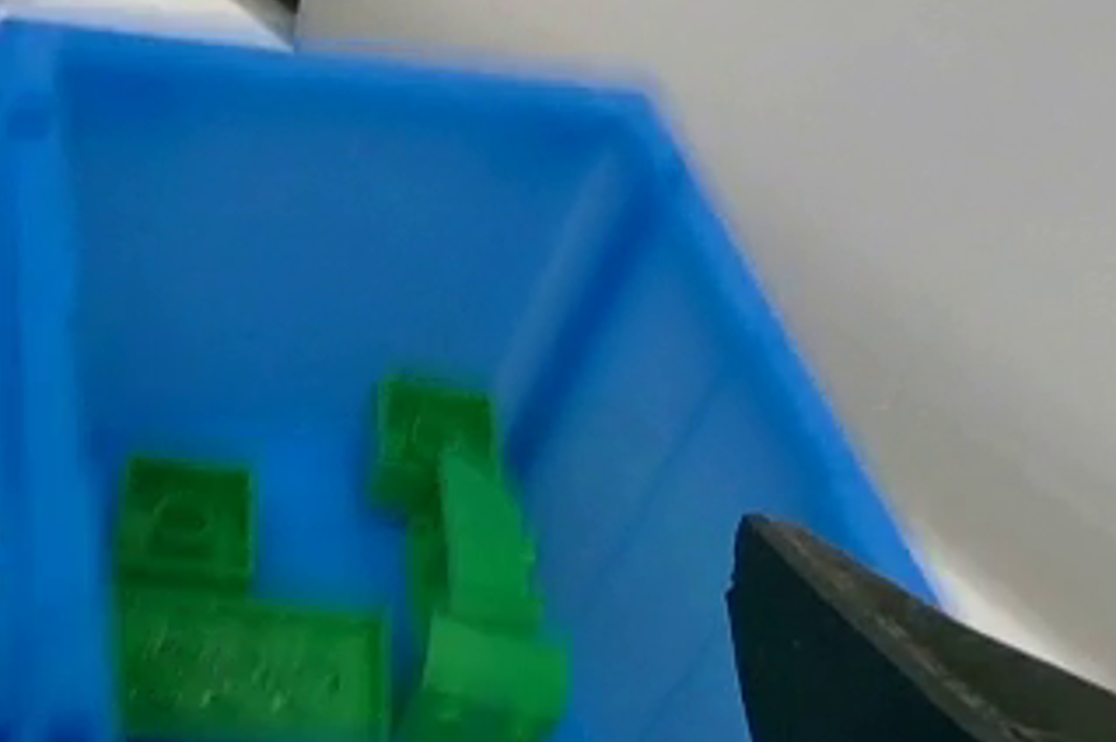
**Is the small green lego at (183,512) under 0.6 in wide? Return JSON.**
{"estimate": false}

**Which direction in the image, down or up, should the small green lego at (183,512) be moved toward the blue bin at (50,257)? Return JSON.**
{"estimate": "up"}

